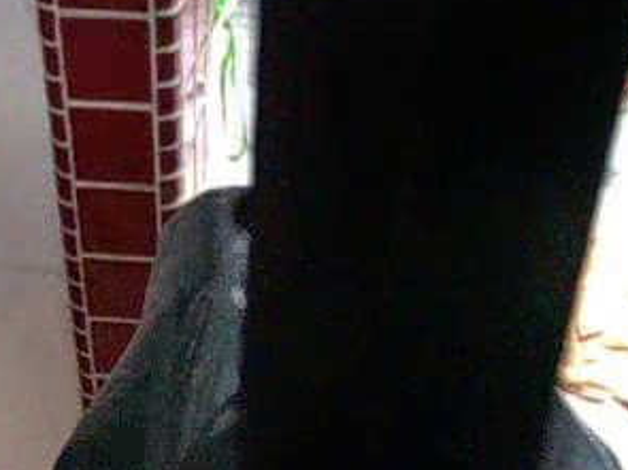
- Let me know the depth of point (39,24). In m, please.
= 0.426
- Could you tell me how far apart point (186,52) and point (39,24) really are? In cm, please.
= 7.7
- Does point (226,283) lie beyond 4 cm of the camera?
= yes
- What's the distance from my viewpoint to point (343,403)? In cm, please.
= 5.7
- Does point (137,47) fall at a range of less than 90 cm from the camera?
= yes
